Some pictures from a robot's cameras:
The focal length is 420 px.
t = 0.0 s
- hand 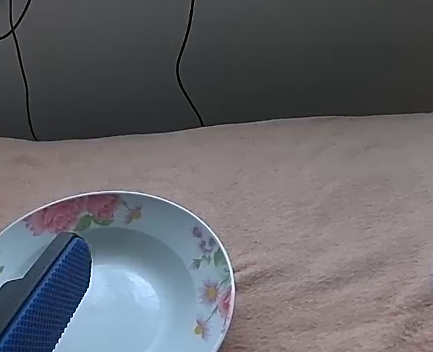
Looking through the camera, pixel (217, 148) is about 393 mm away.
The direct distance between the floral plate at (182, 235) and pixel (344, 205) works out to 131 mm.
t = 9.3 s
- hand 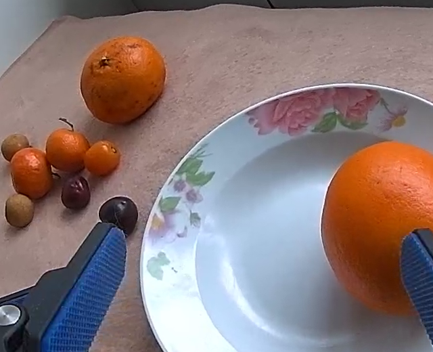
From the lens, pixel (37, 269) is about 275 mm away.
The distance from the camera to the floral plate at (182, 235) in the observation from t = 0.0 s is 278 mm.
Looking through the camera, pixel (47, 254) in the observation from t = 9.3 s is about 281 mm away.
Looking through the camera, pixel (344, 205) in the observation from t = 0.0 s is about 319 mm away.
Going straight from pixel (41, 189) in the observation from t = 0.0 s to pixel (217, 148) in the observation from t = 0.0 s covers 170 mm.
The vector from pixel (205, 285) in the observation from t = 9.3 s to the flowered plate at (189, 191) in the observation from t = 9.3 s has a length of 55 mm.
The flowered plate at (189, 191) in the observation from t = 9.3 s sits 233 mm from the camera.
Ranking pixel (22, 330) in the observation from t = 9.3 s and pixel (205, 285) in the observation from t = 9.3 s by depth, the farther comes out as pixel (205, 285) in the observation from t = 9.3 s.
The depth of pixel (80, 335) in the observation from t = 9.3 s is 88 mm.
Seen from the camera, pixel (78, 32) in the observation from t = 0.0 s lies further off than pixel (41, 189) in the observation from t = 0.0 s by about 125 mm.
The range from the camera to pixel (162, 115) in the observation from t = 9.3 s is 322 mm.
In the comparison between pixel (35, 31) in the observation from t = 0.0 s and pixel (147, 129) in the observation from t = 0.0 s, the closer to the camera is pixel (35, 31) in the observation from t = 0.0 s.
